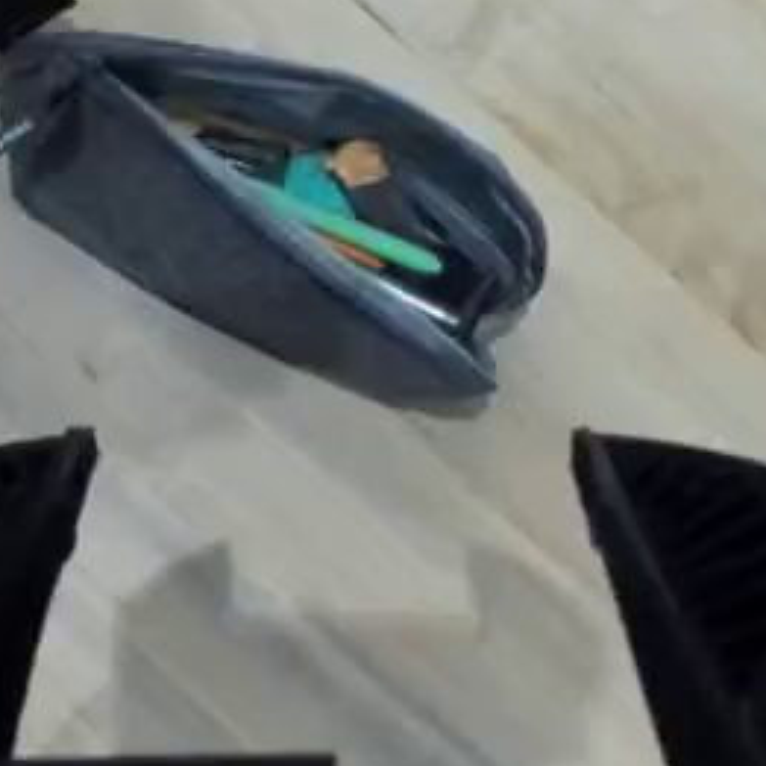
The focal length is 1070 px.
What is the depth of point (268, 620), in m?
0.458
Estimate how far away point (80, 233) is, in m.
0.465
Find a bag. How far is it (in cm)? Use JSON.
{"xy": [148, 124], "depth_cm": 39.5}
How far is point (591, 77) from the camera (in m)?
0.514
